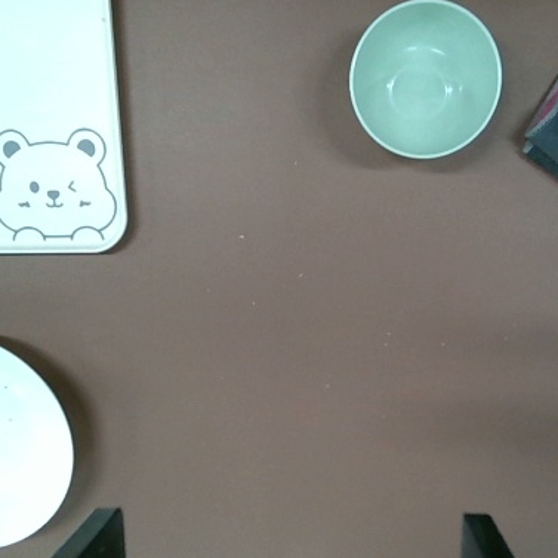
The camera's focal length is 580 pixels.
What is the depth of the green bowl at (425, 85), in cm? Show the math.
Actual size ≈ 12.1 cm
Edges: (350, 78), (501, 78)
Apparent size = 501 - 350 = 151 px
Depth = focal length × actual size / apparent size = 580 × 12.1 / 151 = 46.5 cm
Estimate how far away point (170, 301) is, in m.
0.55
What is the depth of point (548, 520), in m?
0.58
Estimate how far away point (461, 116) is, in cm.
48.5
